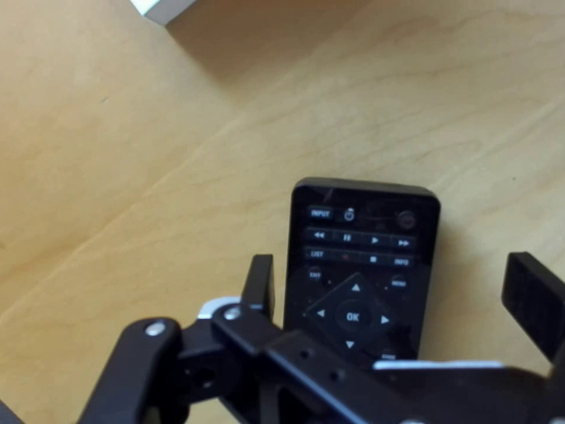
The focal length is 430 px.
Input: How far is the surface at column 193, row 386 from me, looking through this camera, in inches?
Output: 4.5 in
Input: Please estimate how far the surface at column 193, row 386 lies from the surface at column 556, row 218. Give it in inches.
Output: 6.0 in
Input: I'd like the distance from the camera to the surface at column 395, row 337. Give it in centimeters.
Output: 16.3 cm
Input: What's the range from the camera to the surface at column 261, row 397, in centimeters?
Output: 9.8 cm
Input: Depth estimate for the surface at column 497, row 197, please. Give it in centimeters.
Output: 17.3 cm
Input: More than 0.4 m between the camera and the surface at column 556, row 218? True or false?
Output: false
